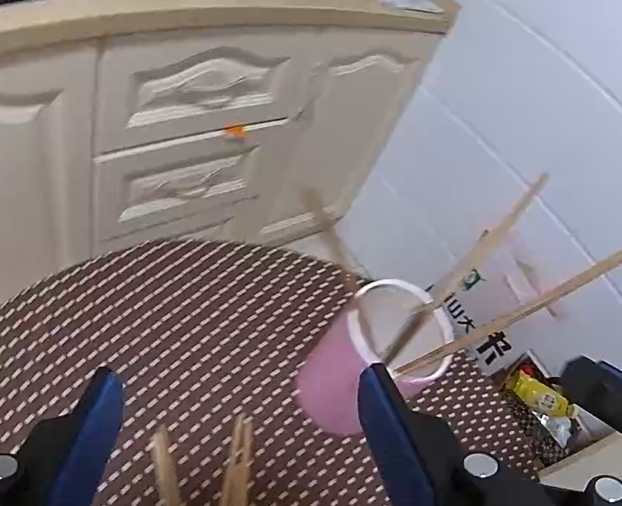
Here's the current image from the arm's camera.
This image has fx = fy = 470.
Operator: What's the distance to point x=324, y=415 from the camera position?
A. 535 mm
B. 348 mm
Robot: B. 348 mm
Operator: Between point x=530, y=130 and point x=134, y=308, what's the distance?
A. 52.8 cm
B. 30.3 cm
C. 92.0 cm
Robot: C. 92.0 cm
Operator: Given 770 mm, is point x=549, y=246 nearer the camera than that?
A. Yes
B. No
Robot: B. No
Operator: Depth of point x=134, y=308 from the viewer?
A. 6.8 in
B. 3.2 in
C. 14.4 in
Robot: C. 14.4 in
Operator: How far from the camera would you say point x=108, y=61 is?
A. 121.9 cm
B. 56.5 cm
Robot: B. 56.5 cm
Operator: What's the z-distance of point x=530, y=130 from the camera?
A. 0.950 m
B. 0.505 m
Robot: A. 0.950 m
